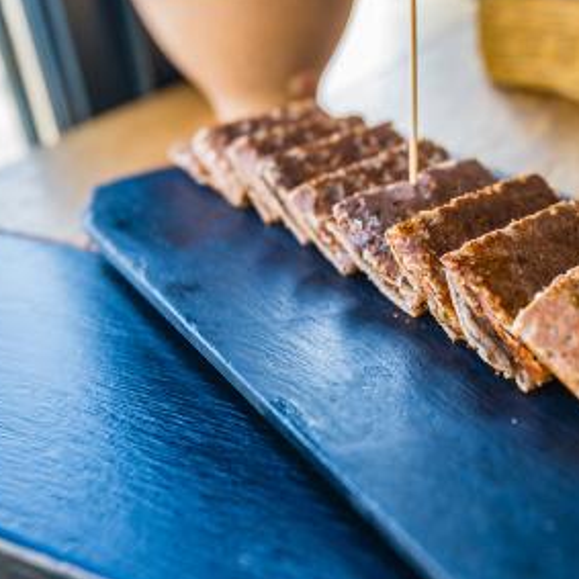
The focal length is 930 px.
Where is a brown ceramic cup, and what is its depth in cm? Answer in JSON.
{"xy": [246, 23], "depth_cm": 37.2}
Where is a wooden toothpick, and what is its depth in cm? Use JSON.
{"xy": [414, 74], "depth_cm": 29.7}
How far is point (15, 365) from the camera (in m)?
0.26
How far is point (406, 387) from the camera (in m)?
0.23
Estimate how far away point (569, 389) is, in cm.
22.4
